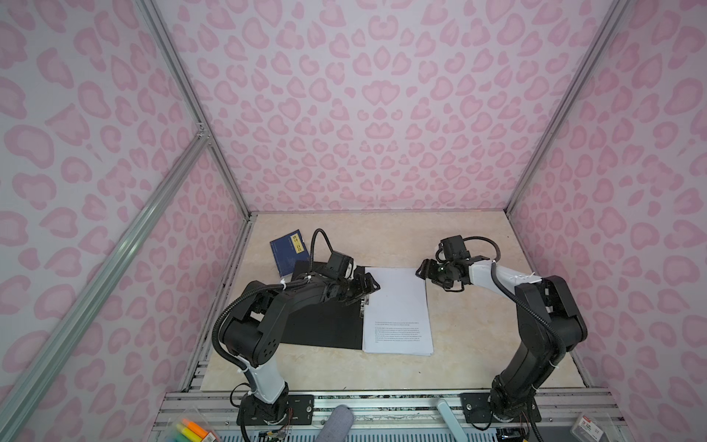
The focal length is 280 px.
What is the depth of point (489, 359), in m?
0.84
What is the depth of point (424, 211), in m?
1.25
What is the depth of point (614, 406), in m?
0.76
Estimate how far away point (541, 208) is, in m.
1.06
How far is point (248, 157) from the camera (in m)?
1.06
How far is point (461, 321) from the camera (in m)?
0.91
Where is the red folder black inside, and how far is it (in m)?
(343, 326), 0.892 m
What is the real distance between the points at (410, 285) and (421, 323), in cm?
15.0
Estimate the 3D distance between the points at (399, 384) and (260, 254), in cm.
69.1
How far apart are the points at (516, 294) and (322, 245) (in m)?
0.75
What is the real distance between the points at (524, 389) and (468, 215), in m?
0.76
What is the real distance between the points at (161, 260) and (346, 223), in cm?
66.0
